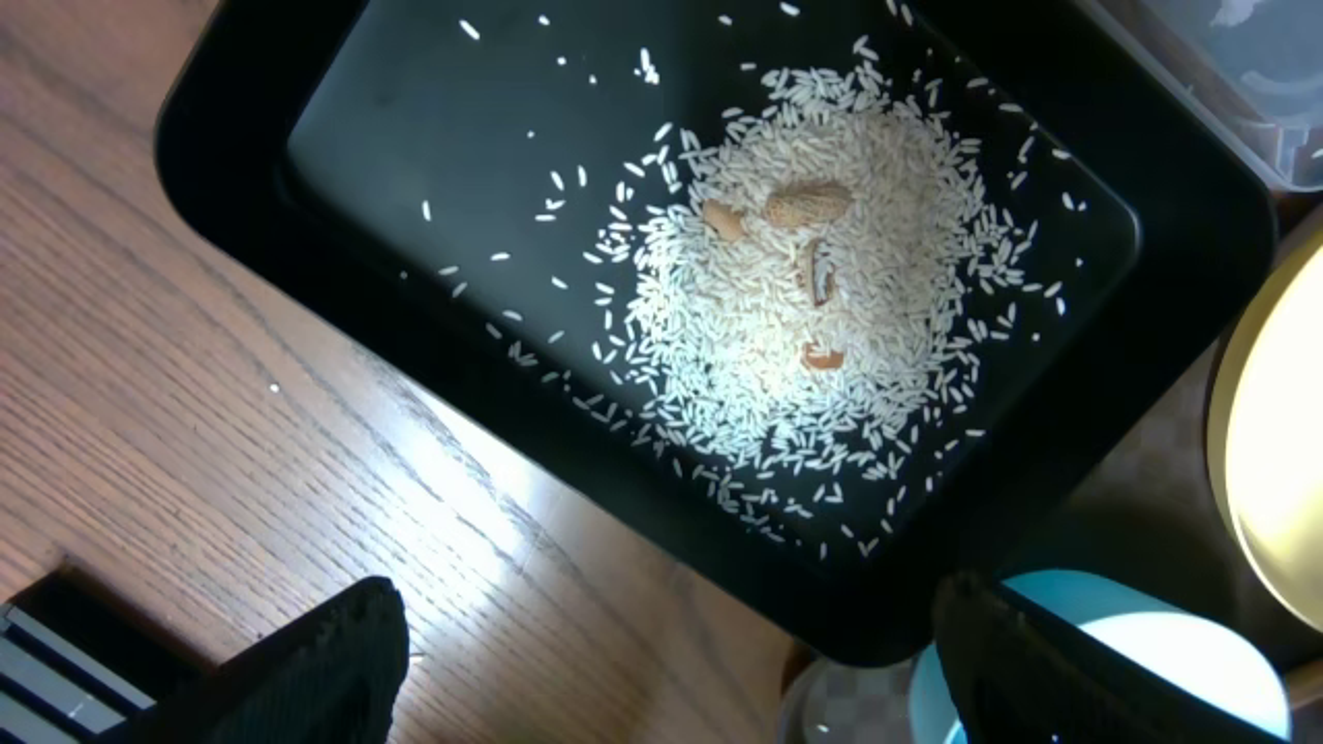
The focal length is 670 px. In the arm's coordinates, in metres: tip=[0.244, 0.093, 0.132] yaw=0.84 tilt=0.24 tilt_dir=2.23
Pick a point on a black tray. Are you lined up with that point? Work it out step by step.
Black tray: at (1173, 246)
Where the gripper would land: (646, 382)
Error right in the image ≈ 0.170 m
Error up in the image ≈ 0.049 m
Image right, in the arm's axes = (cos(yaw), sin(yaw)) = (cos(0.84), sin(0.84)) = (0.667, 0.745)
Image up, in the arm's axes = (-sin(yaw), cos(yaw)) = (-0.745, 0.667)
Move = error right × image right + error up × image up = 0.170 × (0.667, 0.745) + 0.049 × (-0.745, 0.667) = (0.077, 0.159) m
Goal = tip + move = (0.244, 0.093) + (0.077, 0.159) = (0.321, 0.252) m
Distance to move = √(0.077² + 0.159²) = 0.177 m
Lined up (within 0.02 m)? 0.177 ≥ 0.02, so no
